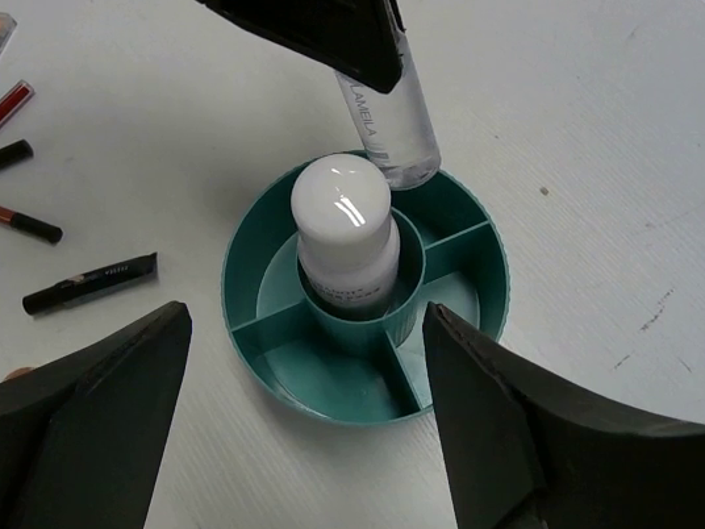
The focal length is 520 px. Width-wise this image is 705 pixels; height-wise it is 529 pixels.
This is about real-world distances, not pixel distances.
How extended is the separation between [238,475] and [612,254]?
29.0cm

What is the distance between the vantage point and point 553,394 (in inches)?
3.39

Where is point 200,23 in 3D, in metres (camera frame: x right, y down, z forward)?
(-0.137, -0.218, 0.453)

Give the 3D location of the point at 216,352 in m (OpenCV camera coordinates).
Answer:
(-0.094, 0.060, 0.352)

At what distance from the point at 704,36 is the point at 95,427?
50.8cm

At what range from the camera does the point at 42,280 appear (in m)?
0.38

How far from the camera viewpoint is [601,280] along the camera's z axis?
356 mm

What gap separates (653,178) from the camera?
1.245 ft

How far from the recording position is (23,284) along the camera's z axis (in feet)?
1.23

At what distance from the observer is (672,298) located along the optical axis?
35.0cm

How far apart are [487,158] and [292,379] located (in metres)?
0.22

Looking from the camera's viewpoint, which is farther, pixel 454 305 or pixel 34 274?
pixel 34 274

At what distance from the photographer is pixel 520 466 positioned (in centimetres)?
8.0

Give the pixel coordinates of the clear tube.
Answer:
[393, 124]

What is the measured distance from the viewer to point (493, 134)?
0.40 meters

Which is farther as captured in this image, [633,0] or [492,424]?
[633,0]

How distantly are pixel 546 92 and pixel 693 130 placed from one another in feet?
0.36

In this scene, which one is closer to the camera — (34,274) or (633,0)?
(34,274)
